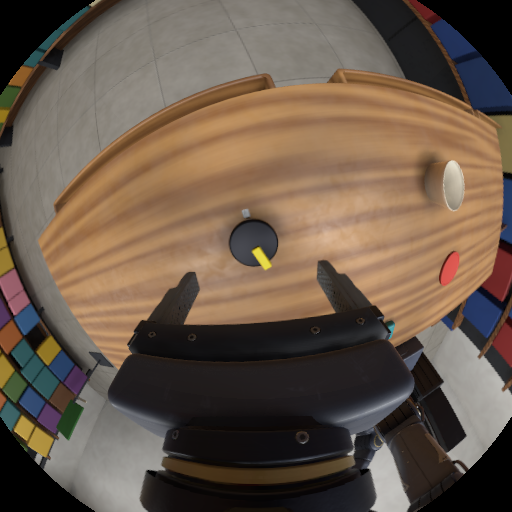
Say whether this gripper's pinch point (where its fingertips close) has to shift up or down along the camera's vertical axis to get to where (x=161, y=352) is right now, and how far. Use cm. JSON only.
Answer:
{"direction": "down", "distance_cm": 2.0}

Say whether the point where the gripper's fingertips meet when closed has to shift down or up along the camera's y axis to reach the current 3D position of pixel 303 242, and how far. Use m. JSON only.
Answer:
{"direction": "up", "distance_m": 0.039}

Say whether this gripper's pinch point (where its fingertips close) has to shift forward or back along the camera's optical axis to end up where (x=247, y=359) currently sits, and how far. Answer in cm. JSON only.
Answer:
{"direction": "back", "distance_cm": 10.6}

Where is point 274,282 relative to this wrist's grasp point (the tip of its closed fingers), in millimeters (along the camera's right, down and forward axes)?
(31, 27, 142)

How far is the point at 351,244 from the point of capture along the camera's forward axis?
0.917 ft

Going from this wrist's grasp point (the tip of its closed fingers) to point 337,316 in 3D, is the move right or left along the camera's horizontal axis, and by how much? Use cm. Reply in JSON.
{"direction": "right", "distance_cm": 3.5}

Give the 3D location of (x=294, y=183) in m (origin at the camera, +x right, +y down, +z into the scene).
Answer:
(0.056, -0.105, 0.245)

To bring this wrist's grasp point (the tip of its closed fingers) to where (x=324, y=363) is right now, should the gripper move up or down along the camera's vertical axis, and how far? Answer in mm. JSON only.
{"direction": "down", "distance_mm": 17}

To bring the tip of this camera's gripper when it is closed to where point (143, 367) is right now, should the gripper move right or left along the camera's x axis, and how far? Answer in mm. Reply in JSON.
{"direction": "left", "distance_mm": 43}

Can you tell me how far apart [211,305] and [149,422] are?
0.296 meters

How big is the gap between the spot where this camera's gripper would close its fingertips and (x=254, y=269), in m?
0.133

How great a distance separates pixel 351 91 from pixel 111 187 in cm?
44.3

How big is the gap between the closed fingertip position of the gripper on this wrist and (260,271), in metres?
0.135

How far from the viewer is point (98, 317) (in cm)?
35.6

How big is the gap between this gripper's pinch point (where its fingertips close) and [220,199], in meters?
0.146

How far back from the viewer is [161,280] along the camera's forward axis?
0.305 m

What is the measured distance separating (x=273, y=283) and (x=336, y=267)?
0.374 ft

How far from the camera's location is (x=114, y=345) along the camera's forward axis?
398mm

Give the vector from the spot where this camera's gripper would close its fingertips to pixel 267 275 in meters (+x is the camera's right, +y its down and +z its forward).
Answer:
(0.018, 0.014, 0.137)

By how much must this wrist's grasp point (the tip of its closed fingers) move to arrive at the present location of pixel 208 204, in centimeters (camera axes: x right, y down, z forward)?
(-7.1, -9.5, 9.4)
